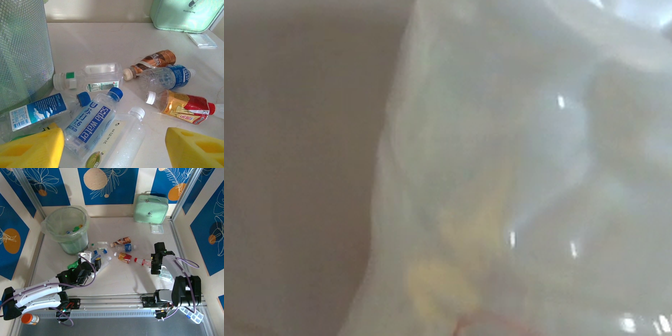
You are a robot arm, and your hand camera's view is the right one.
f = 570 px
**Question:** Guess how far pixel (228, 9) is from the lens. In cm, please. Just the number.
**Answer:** 13

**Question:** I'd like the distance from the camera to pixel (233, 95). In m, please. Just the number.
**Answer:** 0.14

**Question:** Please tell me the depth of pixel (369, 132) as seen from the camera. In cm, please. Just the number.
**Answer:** 13

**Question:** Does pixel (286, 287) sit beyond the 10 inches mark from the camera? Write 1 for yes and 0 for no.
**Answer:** 0

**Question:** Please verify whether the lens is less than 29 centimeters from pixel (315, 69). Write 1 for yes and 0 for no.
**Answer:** 1

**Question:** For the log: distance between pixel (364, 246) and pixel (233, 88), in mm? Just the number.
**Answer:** 48

